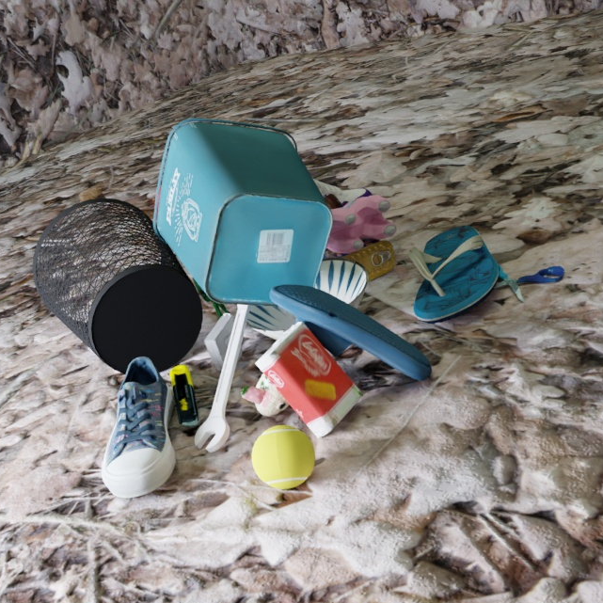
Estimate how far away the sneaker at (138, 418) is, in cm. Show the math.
Edge pixels: (148, 358), (117, 497)
Actual span across the view ≈ 17.1 cm
Apparent span = √((148 − 117)² + (497 − 358)²) = 142 px
Focal length ≈ 860 px
Depth = focal length × actual span / apparent span = 860 × 17.1 / 142 = 103.6 cm
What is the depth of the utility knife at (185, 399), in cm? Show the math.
Edge pixels: (178, 364), (191, 428)
Actual span across the view ≈ 8.3 cm
Apparent span = √((191 − 178)² + (428 − 364)²) = 65 px
Depth = focal length × actual span / apparent span = 860 × 8.3 / 65 = 109.8 cm
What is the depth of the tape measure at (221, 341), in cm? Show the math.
Edge pixels: (229, 313), (214, 367)
Actual span across the view ≈ 7.7 cm
Apparent span = √((229 − 214)² + (367 − 313)²) = 56 px
Depth = focal length × actual span / apparent span = 860 × 7.7 / 56 = 118.2 cm
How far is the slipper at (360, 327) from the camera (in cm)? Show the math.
Edge pixels: (274, 287), (421, 380)
Actual span across the view ≈ 20.5 cm
Apparent span = √((421 − 274)² + (380 − 287)²) = 174 px
Depth = focal length × actual span / apparent span = 860 × 20.5 / 174 = 101.3 cm
